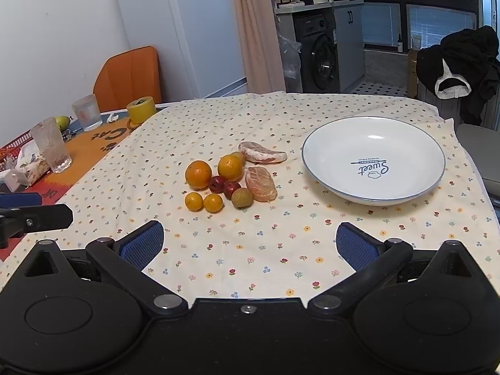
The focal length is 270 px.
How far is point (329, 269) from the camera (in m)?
0.249
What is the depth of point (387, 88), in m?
2.413
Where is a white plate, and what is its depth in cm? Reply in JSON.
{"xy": [316, 151], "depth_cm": 39.1}
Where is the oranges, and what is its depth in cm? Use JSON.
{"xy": [198, 173], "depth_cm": 38.8}
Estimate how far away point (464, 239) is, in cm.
22.7
